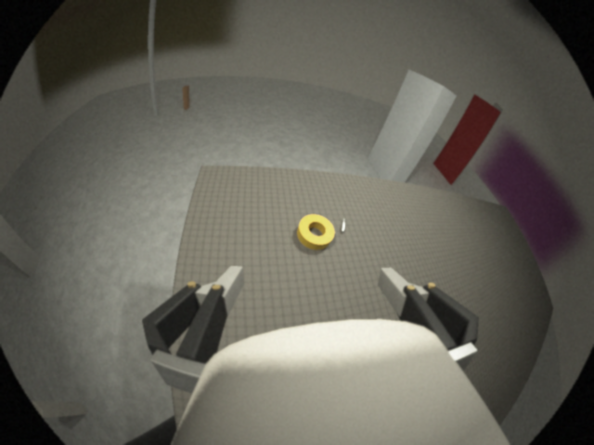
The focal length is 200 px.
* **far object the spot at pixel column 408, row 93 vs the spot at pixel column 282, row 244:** The spot at pixel column 408, row 93.
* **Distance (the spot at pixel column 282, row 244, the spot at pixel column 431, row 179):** 2.47 meters.
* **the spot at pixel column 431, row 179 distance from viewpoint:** 2.05 meters.
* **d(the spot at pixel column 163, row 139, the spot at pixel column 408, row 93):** 2.21 meters.
